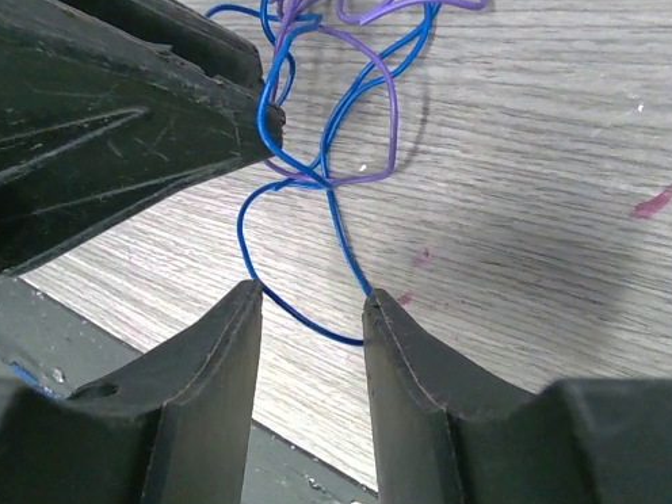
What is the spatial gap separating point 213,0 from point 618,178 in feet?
0.493

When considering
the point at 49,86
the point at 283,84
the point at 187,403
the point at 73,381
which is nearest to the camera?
the point at 187,403

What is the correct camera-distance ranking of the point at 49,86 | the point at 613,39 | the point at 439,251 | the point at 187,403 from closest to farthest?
the point at 187,403 → the point at 49,86 → the point at 613,39 → the point at 439,251

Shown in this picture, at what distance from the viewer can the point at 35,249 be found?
11.9cm

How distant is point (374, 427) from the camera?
0.390ft

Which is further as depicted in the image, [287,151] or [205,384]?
[287,151]

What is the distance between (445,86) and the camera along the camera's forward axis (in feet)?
0.483

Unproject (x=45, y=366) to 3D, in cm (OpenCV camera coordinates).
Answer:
(-17.2, 6.8, 31.0)

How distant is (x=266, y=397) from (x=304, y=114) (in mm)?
108

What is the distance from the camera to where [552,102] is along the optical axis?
13.2 centimetres

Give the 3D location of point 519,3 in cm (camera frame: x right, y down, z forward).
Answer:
(4.6, -6.3, 13.3)

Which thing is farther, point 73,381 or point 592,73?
point 73,381

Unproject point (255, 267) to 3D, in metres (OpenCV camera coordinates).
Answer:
(-0.030, 0.006, 0.200)

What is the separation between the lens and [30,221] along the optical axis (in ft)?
0.396

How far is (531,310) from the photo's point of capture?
143mm

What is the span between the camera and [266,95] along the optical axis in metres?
0.125

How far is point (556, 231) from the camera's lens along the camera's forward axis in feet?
0.448

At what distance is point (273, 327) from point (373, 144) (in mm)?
79

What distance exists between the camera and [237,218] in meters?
0.198

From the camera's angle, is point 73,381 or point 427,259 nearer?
point 427,259

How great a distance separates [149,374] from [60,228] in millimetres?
58

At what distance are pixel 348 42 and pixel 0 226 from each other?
0.109 m

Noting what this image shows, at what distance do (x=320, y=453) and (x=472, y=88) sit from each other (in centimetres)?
13.5
